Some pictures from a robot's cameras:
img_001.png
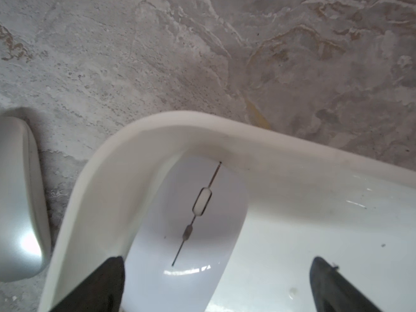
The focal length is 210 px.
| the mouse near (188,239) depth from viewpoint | 12.3 centimetres |
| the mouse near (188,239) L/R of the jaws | Left |
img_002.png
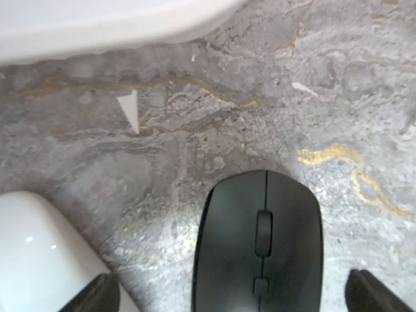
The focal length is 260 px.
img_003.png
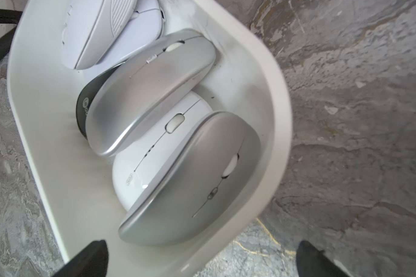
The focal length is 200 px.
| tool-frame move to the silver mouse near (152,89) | 3.1 centimetres to the left, 5.6 centimetres up, 6.1 centimetres forward |
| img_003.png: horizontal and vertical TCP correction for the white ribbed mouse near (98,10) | 7.8 centimetres to the left, 9.8 centimetres up |
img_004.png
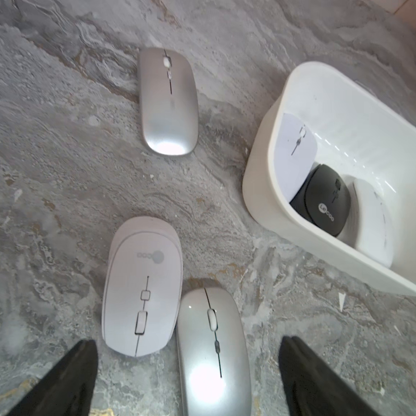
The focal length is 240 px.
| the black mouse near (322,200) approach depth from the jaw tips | 15.6 centimetres |
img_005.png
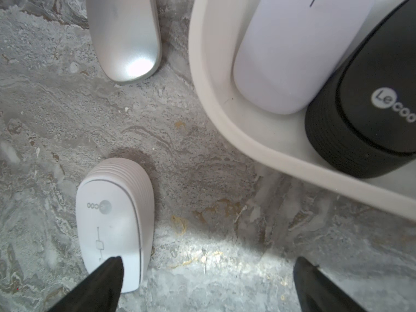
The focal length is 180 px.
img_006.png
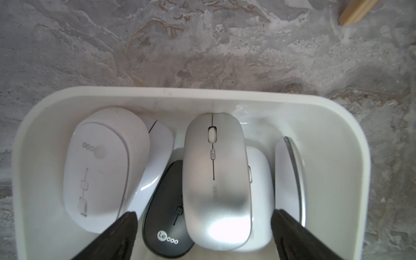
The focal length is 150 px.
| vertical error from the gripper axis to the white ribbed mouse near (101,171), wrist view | 1.9 centimetres up |
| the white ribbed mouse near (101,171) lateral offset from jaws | 7.2 centimetres to the left |
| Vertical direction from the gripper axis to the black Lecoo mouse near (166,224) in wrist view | Down |
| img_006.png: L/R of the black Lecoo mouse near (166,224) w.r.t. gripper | Left |
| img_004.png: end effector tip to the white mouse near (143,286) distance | 8.7 centimetres |
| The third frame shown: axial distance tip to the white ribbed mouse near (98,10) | 11.2 centimetres |
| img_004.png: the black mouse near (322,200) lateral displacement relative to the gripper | 13.3 centimetres to the right |
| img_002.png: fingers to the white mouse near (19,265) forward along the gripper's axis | 1.6 centimetres |
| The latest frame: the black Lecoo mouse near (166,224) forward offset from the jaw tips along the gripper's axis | 2.2 centimetres |
